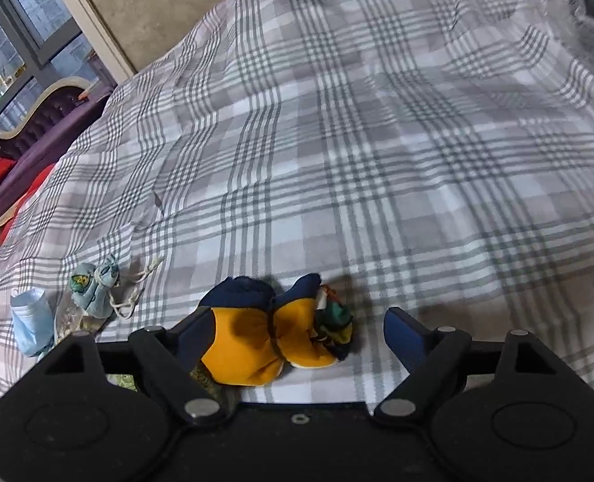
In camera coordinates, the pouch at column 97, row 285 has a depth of 26 cm.
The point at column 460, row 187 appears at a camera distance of 22 cm.
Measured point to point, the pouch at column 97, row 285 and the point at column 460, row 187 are 31 cm apart.
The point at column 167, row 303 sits 25 cm from the camera.
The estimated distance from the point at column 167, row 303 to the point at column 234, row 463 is 23 cm.
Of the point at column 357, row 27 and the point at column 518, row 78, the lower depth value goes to the point at column 518, row 78.
